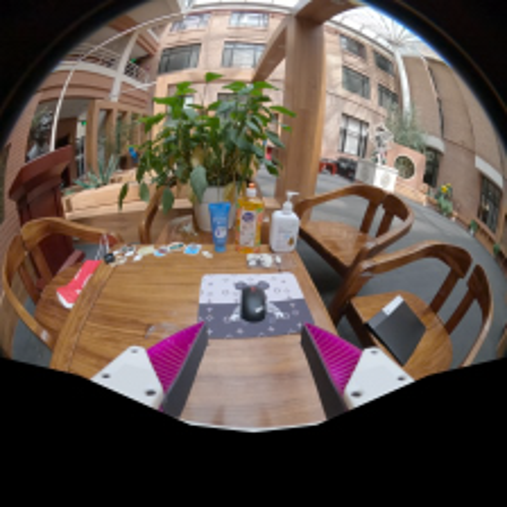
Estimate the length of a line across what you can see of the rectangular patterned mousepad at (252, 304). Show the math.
True span ≈ 25.3 cm
Endpoints: (199, 307), (306, 303)
Span in pixels = √((306 − 199)² + (307 − 303)²) = 107 px
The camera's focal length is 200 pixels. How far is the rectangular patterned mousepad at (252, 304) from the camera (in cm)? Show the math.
Depth = focal length × true span / span in pixels = 200 × 25.3 / 107 = 47.3 cm
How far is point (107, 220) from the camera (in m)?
1.46
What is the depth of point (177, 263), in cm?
56.9
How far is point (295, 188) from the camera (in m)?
1.66
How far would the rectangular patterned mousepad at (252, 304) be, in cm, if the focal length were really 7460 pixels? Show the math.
Depth = focal length × true span / span in pixels = 7460 × 25.3 / 107 = 1763.9 cm
